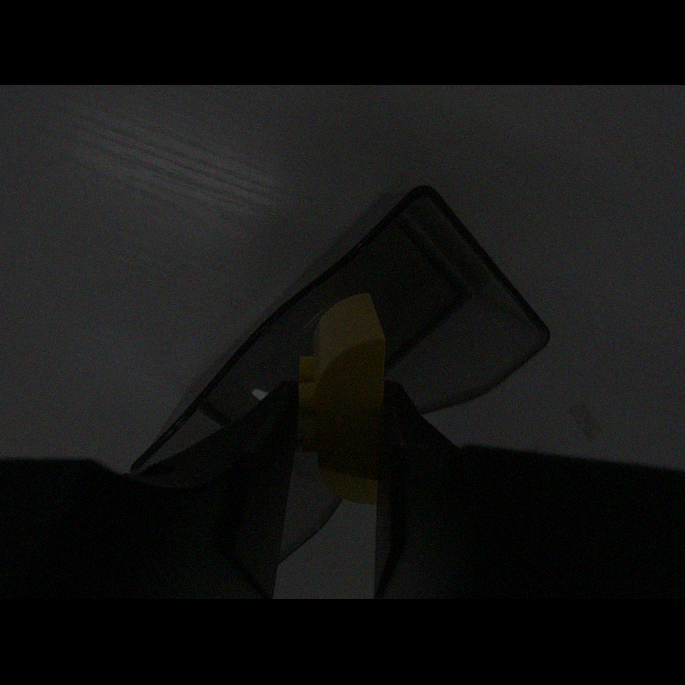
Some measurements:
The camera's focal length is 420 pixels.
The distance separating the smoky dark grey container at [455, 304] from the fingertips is 104 millimetres.
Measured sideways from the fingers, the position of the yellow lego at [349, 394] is 8 millimetres to the right.
